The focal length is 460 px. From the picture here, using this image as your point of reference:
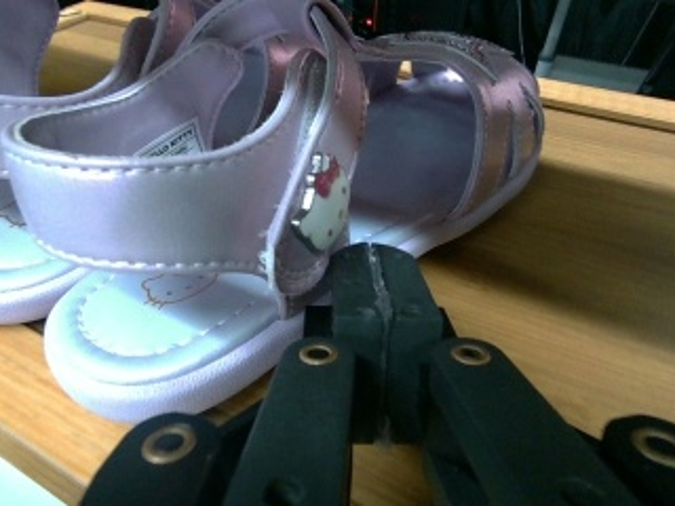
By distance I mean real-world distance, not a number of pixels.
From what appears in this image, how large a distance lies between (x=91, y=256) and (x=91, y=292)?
29 millimetres

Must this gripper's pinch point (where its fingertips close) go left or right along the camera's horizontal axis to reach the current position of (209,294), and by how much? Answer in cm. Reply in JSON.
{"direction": "left", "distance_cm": 3.4}

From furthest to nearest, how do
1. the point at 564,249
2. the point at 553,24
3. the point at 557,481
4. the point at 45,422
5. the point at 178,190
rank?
the point at 553,24 > the point at 564,249 > the point at 45,422 > the point at 178,190 > the point at 557,481

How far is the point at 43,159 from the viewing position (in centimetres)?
7.2

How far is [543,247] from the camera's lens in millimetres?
143

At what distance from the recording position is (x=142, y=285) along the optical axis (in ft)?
0.36

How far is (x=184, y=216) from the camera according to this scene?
7.9cm

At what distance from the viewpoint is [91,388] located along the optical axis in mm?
87

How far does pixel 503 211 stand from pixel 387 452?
9.8 cm

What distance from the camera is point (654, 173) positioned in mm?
170

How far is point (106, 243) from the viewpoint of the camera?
79mm

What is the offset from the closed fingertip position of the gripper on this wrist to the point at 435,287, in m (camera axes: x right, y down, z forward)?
(0.021, 0.003, 0.017)

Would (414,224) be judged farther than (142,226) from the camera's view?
Yes

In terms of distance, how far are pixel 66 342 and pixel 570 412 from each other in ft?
0.35

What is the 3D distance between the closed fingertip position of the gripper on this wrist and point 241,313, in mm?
33

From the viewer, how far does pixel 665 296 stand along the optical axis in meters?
0.13

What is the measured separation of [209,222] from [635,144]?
17.8 centimetres

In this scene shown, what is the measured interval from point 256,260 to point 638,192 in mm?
146

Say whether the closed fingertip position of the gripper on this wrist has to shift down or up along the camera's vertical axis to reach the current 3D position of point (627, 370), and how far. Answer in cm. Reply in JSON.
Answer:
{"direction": "down", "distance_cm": 2.2}

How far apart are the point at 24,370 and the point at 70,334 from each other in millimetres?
28

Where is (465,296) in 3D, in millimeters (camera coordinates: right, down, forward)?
(36, 12, 129)

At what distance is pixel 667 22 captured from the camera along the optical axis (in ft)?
4.32

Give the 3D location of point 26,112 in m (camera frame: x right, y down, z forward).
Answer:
(-0.069, -0.031, 0.099)

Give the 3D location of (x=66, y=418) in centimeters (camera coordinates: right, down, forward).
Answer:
(-5.8, 3.6, 9.7)

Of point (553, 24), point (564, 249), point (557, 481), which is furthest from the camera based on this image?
point (553, 24)

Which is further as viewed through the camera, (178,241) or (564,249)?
(564,249)

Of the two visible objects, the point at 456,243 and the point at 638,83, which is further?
the point at 638,83
